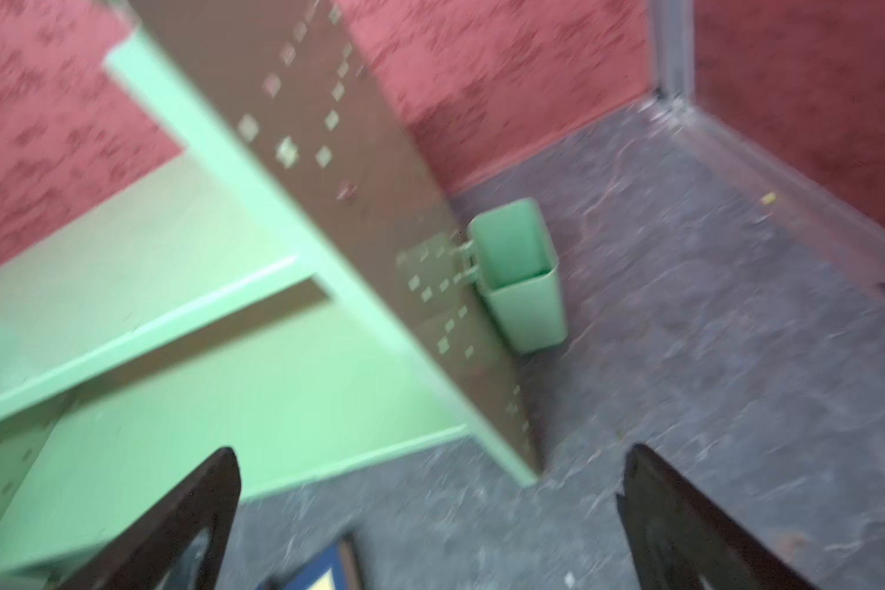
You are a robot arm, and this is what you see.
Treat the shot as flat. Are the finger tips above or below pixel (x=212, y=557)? above
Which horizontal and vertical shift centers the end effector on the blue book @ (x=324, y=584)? left 0.082 m, down 0.275 m
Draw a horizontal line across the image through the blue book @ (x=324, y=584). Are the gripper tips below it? no
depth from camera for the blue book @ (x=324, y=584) approx. 0.313 m
